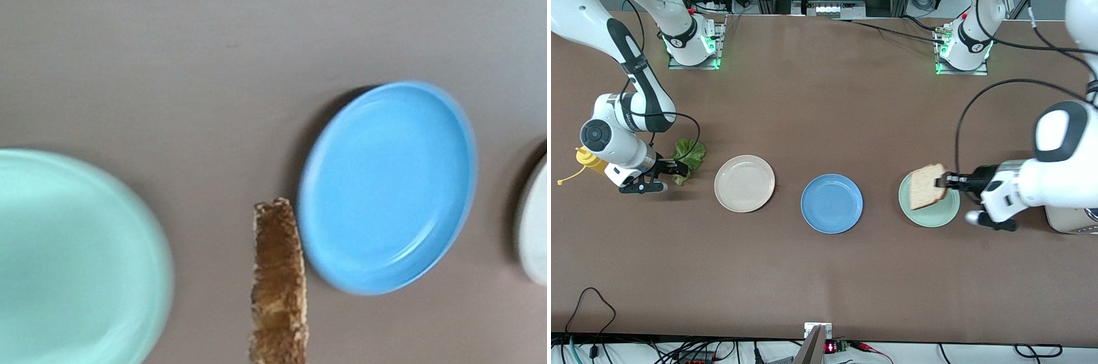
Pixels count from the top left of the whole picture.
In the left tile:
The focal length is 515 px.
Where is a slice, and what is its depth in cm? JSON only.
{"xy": [279, 340], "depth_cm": 12.7}
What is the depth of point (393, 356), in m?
0.58
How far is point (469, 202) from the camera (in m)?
0.57
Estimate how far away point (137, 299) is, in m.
0.39
